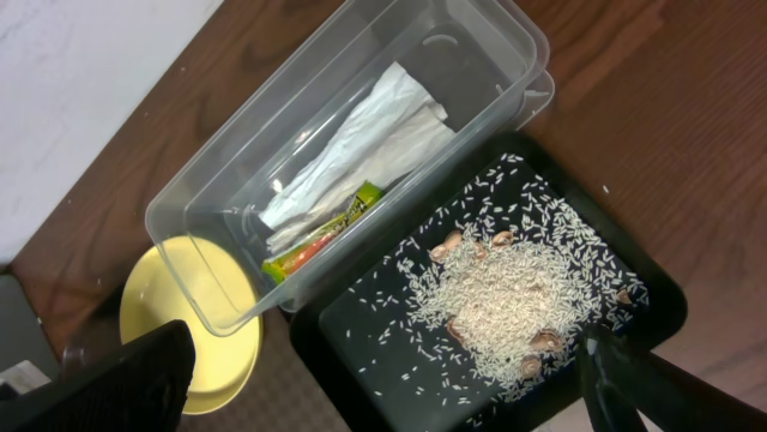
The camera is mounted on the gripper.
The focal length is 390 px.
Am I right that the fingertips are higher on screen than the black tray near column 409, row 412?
yes

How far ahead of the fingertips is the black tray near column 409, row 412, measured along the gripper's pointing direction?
17.5 cm

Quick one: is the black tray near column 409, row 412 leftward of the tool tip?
no

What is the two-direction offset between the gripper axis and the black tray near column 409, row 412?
2.6 cm right / 23.9 cm down

